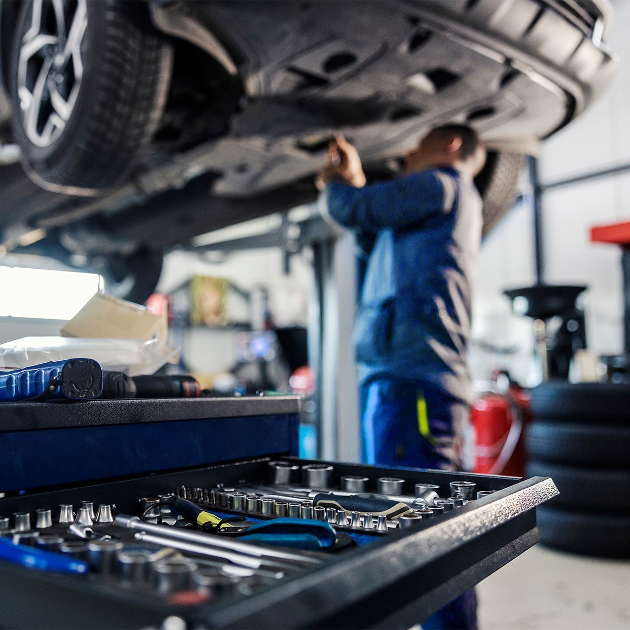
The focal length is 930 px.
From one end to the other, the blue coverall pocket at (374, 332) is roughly 0.16 meters.
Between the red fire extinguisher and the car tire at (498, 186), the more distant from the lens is the red fire extinguisher.
